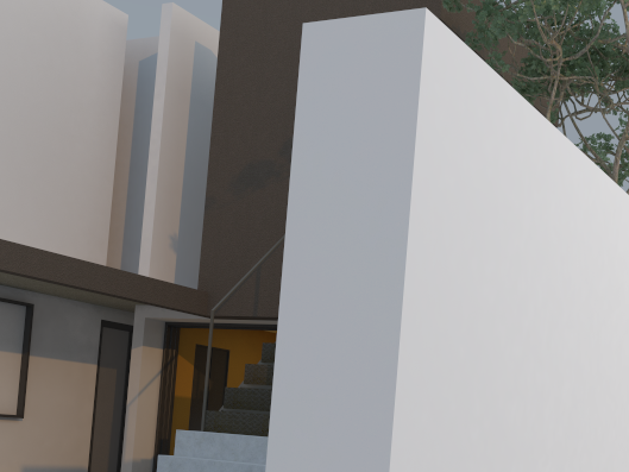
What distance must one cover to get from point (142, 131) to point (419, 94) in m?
11.0

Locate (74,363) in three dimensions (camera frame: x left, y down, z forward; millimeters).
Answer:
(2842, 1517, 12691)

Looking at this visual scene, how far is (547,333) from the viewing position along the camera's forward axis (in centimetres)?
465

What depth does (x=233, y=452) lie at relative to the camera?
8361 millimetres

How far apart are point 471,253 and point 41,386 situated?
9.25m

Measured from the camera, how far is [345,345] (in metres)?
3.54

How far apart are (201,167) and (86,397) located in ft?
10.4

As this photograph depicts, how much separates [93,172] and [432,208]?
997 cm

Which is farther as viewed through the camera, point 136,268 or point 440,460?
point 136,268

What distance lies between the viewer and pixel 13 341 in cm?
1192

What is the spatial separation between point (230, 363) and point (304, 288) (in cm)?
1039

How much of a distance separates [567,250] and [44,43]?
9044 mm

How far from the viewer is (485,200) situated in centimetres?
405

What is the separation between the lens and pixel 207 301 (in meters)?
11.7

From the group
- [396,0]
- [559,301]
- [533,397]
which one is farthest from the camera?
[396,0]

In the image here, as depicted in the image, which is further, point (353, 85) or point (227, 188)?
point (227, 188)

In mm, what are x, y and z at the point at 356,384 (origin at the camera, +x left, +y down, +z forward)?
(-136, 492, 3484)

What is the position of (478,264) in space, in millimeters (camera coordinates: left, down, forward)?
(-623, 105, 3989)

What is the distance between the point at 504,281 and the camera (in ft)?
13.8

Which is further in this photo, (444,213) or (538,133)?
(538,133)

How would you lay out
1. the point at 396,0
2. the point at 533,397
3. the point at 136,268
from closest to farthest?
the point at 533,397 < the point at 396,0 < the point at 136,268

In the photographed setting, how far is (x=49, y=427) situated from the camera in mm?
12305

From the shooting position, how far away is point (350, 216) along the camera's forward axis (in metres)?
3.63
